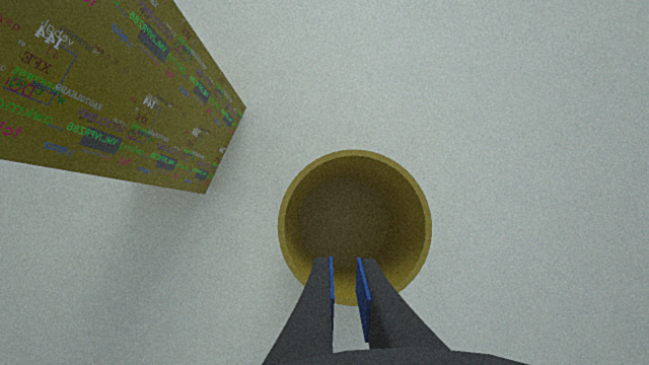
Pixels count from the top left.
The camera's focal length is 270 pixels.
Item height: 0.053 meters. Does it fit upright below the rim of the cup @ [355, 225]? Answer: yes
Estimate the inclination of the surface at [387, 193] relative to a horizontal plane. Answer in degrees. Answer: 87
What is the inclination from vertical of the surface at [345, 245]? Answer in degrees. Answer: 90
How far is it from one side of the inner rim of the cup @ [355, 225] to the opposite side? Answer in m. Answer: 0.086
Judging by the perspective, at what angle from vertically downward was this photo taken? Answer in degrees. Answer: 7
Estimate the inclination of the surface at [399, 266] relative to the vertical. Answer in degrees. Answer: 2
